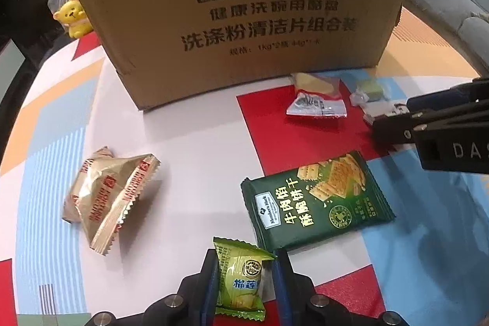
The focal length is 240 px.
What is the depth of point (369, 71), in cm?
19.2
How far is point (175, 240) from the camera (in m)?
0.144
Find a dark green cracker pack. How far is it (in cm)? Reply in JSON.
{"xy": [315, 199], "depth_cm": 13.6}
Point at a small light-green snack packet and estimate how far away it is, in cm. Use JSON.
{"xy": [240, 281], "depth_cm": 10.7}
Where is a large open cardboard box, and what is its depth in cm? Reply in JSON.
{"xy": [240, 18], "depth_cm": 12.7}
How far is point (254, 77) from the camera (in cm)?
18.2
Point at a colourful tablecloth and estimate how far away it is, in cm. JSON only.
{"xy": [189, 148], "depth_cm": 16.9}
